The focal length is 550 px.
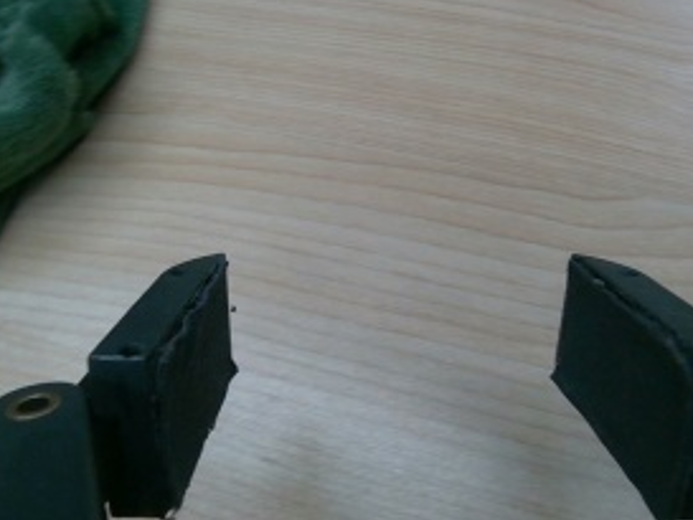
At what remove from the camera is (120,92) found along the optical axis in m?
0.205

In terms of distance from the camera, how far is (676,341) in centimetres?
7.1

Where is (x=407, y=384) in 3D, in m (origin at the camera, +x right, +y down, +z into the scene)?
(0.015, 0.030, 0.133)

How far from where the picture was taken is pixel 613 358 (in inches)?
3.28

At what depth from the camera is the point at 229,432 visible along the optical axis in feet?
0.430

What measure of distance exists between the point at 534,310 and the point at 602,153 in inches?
2.31

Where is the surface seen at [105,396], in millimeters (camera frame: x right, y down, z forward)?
(-29, 16, 66)

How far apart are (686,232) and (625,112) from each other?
0.152ft

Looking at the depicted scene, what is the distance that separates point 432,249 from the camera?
0.152 metres

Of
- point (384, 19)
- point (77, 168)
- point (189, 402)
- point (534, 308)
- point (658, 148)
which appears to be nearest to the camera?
point (189, 402)

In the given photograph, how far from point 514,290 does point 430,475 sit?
0.051m

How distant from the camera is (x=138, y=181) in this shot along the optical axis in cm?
17.9

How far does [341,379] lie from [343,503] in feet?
0.093

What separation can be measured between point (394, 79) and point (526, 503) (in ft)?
0.455

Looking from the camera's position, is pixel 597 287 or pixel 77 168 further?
pixel 77 168

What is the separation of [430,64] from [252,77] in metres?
0.064

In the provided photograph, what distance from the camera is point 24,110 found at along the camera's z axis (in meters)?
0.165

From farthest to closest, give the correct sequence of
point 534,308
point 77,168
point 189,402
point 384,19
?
point 384,19
point 77,168
point 534,308
point 189,402

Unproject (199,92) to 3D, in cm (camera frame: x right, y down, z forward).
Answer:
(-5.4, -6.1, 20.0)

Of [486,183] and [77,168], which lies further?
[77,168]

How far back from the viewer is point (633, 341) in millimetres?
78

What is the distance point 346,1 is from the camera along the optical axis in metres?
0.221

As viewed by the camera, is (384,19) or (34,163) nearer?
(34,163)
